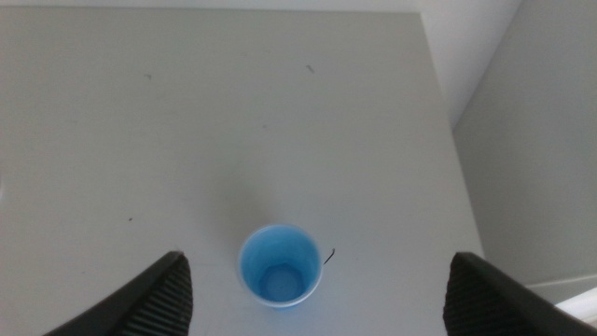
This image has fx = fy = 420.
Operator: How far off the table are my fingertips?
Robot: 0.297 metres
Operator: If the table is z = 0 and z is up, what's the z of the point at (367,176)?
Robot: 0.000 metres
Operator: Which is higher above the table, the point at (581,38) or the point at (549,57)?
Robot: The point at (581,38)
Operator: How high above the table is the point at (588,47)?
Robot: 0.082 metres
